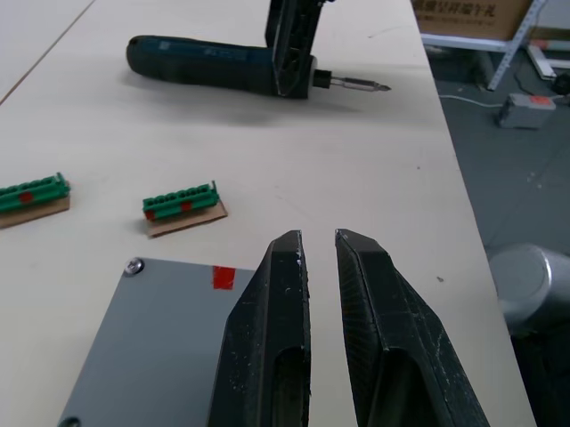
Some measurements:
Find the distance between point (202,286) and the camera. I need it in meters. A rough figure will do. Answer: It's roughly 0.14 meters from the lens.
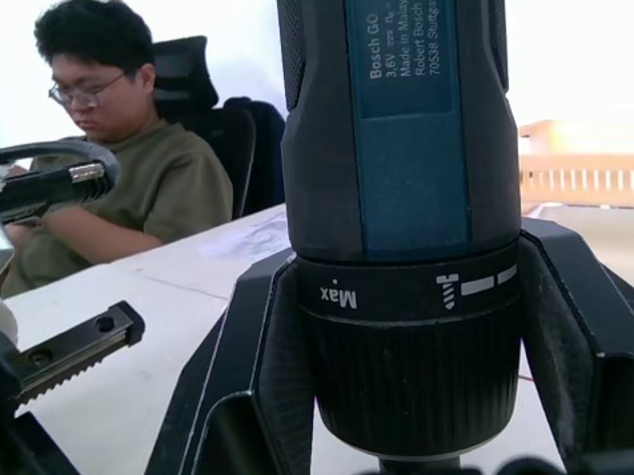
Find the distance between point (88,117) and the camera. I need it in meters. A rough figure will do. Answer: It's roughly 1.00 meters from the lens.
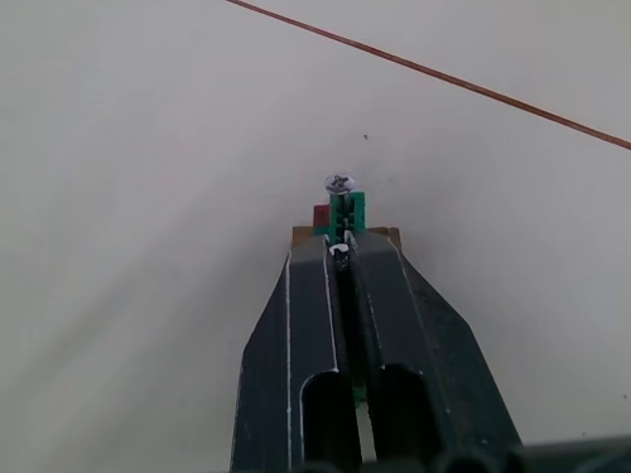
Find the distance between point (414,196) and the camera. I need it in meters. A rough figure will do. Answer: It's roughly 0.14 meters from the lens.
